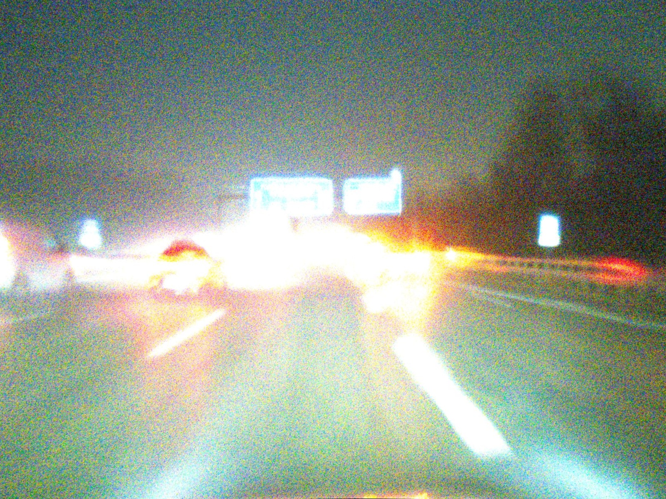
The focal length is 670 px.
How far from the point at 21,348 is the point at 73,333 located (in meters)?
1.57

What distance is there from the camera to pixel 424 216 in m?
77.1

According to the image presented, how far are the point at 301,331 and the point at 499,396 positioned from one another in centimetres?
594

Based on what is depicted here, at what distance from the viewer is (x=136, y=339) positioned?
36.4 feet

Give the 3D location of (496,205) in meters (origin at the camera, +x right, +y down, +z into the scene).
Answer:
(7.82, -2.02, 31.78)

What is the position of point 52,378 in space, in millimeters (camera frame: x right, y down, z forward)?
(-3326, 1462, 8135)

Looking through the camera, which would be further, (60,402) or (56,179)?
(56,179)

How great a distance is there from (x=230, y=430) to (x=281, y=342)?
16.9ft

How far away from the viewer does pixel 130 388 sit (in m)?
7.47

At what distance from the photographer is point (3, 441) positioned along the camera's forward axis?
5.41m

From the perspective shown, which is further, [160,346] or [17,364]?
[160,346]

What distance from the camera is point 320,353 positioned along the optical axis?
9749 mm

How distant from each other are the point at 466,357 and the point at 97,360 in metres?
5.08

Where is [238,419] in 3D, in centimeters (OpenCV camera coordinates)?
(-85, 147, 614)

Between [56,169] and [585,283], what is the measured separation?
25418 mm

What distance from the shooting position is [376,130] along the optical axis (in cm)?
7676

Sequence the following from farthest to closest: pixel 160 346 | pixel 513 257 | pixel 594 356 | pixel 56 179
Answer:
pixel 56 179 → pixel 513 257 → pixel 160 346 → pixel 594 356

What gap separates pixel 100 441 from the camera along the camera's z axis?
216 inches

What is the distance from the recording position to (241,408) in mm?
6501

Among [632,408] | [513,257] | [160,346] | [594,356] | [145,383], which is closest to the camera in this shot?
[632,408]

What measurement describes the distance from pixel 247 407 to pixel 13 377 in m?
3.25

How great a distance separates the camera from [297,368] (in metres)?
8.85

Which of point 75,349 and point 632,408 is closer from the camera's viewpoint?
point 632,408
